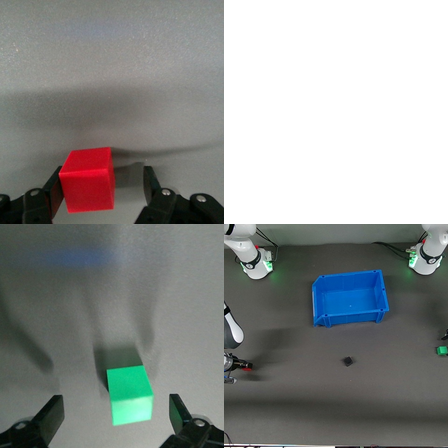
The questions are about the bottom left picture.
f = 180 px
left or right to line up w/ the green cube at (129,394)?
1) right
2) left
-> 1
